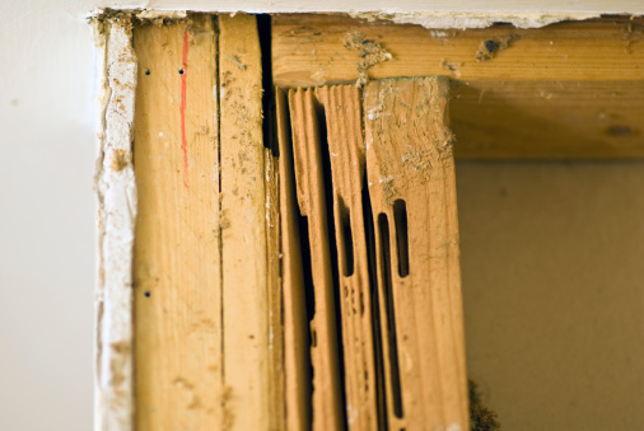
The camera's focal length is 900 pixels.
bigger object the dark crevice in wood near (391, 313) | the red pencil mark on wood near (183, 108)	the dark crevice in wood
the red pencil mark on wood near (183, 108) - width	0.002 metres
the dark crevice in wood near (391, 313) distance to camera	0.440 metres
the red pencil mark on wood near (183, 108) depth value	0.462 metres
